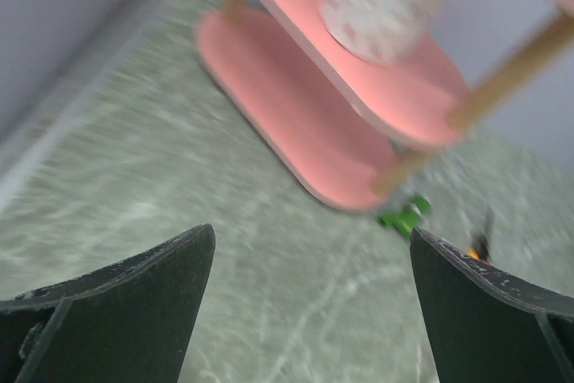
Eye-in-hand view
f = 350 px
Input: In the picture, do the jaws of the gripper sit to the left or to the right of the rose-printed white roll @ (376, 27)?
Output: left
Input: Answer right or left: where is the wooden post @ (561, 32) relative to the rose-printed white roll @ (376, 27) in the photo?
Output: right
